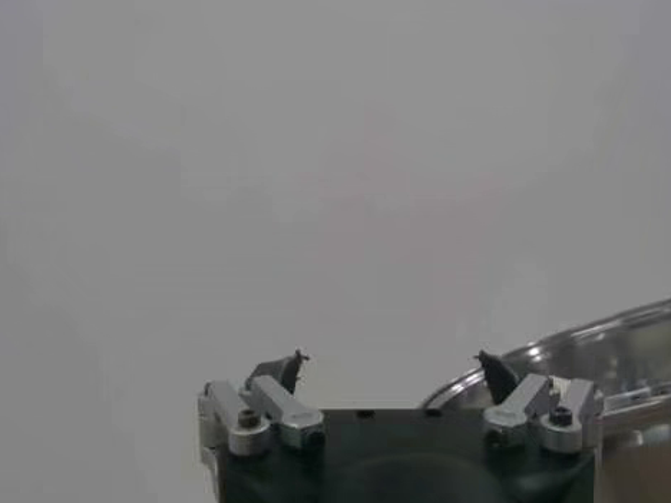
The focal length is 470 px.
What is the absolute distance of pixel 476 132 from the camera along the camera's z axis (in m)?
0.711

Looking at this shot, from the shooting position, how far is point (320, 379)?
64.2 cm

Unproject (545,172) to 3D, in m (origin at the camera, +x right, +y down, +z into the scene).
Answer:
(0.325, -0.122, 0.710)

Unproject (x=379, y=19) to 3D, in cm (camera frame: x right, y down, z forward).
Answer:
(6.8, -35.9, 72.7)

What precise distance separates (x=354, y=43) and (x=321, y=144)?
16.9cm

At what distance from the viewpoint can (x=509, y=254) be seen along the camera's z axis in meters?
0.682

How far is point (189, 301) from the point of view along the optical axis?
648 millimetres

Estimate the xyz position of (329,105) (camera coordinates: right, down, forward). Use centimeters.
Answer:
(-0.9, -21.6, 70.1)

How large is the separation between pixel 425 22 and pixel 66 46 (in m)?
0.526

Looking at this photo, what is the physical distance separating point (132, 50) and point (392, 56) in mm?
377

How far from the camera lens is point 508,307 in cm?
66.7

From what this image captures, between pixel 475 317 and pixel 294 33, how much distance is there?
498 mm

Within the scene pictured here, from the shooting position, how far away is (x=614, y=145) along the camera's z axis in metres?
0.728

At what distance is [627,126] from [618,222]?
0.166 m

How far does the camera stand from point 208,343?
642 millimetres

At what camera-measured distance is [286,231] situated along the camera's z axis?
0.669m

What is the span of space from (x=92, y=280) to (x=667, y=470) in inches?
25.70

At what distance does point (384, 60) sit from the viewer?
718mm
